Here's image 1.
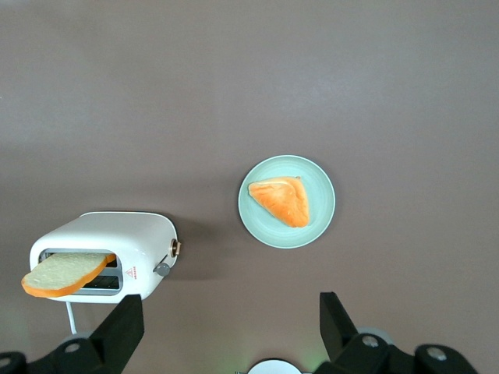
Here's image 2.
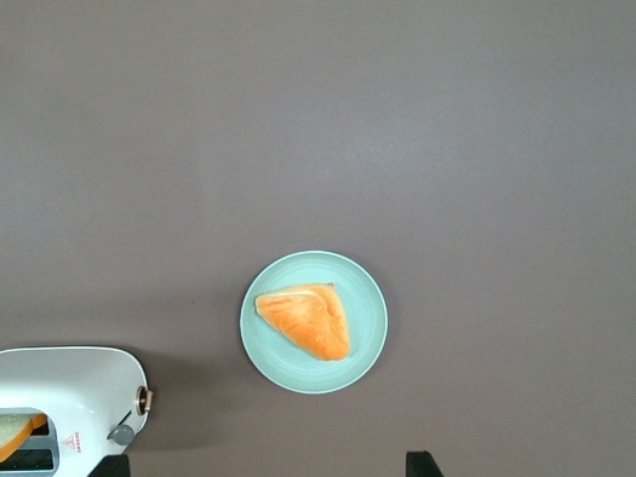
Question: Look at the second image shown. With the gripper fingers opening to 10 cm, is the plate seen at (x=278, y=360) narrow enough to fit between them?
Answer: no

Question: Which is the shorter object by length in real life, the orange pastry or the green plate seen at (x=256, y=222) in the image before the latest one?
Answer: orange pastry

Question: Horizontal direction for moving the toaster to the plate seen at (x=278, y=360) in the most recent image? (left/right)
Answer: right

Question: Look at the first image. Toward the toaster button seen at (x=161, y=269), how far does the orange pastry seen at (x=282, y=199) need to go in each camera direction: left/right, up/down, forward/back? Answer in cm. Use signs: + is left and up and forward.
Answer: (22.2, -12.2, -6.7)

